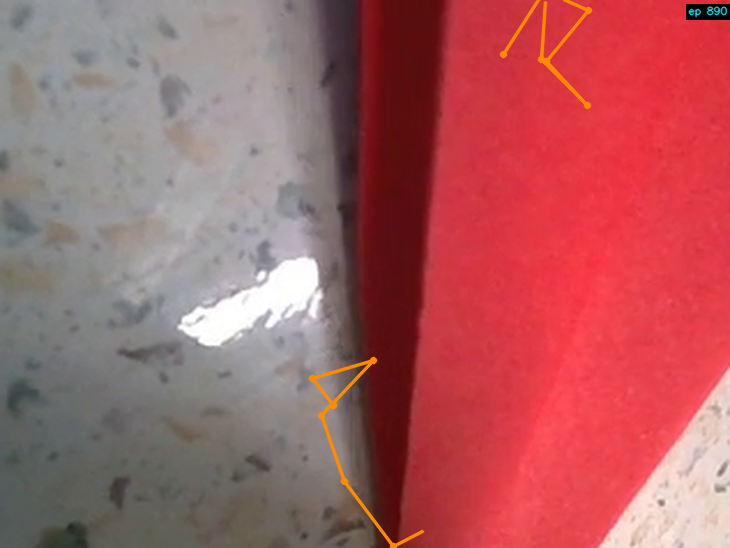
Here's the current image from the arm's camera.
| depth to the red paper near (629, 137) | 82 mm |
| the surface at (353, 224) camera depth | 72 mm |
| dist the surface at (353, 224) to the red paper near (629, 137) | 28 mm |
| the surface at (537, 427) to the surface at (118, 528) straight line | 40 mm |
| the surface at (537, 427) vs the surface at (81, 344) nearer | the surface at (81, 344) |
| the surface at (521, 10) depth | 71 mm |
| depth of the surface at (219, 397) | 70 mm |
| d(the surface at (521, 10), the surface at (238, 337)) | 33 mm |
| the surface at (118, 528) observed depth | 68 mm |
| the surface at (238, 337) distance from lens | 69 mm |
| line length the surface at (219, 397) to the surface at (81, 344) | 12 mm |
